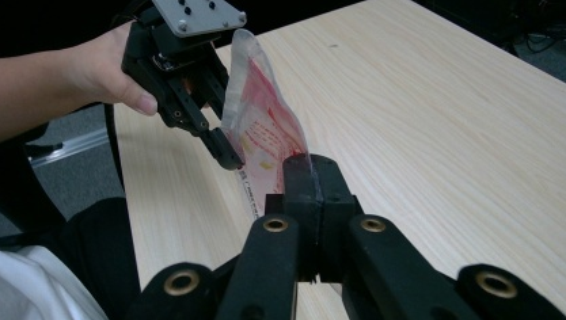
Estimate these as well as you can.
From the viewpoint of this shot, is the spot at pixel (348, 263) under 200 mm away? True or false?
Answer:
True
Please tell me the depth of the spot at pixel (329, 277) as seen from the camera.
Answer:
8.1 cm
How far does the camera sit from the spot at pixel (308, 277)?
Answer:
8.3 cm
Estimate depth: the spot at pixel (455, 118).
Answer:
38.7 cm
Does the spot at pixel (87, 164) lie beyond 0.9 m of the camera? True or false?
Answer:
True
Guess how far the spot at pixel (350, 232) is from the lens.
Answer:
7.2 cm
